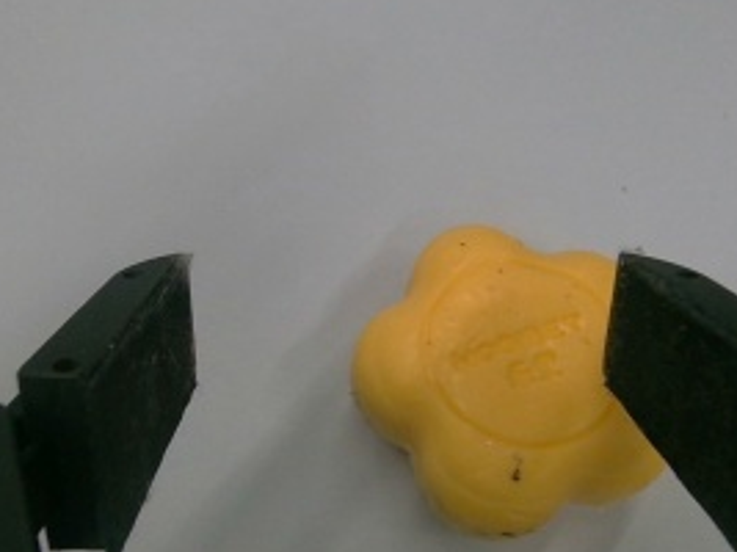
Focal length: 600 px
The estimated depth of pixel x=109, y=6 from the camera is 0.217 m.
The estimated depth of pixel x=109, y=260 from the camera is 0.168 m.
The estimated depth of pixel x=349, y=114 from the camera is 0.192 m.
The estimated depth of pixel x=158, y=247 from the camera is 0.170 m.
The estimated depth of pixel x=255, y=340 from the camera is 0.157 m.
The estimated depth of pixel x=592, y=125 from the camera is 0.189 m.
